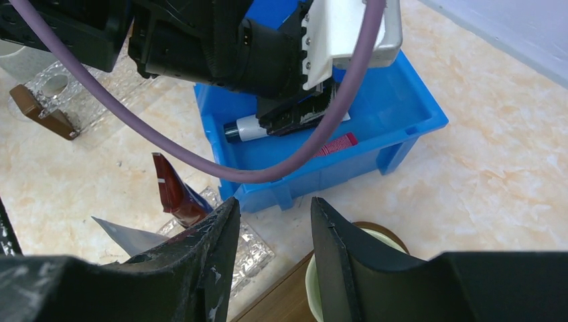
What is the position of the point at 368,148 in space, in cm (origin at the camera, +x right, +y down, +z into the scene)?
(7.8, -1.3, 26.8)

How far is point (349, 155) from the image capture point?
0.27 metres

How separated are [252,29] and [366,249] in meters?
0.18

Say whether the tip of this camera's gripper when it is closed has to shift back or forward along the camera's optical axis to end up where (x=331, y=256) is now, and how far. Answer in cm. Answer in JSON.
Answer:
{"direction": "back", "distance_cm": 5.6}

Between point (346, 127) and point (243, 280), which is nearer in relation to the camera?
point (243, 280)

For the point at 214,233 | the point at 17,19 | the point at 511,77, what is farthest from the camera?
the point at 511,77

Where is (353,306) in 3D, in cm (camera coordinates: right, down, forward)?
(1.6, 3.3, 6.7)

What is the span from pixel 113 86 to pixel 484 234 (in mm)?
562

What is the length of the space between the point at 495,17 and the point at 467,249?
357 mm

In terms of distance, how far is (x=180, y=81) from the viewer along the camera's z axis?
467 millimetres

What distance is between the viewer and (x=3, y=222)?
0.40m

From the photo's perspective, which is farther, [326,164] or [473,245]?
[473,245]

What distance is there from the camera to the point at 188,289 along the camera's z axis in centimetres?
6.5

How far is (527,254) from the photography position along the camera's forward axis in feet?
0.11

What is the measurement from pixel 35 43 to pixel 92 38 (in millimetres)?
41

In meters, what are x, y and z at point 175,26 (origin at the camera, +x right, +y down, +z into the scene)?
(-0.068, -0.085, 0.178)

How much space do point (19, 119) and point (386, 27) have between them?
584 millimetres

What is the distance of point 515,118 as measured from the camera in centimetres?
38.4

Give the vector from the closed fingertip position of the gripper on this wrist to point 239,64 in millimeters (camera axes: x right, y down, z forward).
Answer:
(-28, -90, 56)

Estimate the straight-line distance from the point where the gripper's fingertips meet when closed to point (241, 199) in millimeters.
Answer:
134

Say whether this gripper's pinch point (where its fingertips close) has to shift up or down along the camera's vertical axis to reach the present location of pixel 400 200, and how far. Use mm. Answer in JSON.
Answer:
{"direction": "down", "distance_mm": 26}

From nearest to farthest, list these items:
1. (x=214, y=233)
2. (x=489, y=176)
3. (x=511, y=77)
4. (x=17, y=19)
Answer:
1. (x=214, y=233)
2. (x=17, y=19)
3. (x=489, y=176)
4. (x=511, y=77)

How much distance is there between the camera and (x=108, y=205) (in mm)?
397

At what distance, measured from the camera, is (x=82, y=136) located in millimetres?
447

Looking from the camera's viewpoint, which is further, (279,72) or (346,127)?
(346,127)

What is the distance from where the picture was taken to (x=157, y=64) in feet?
0.62

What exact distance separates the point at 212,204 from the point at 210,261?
30.5cm
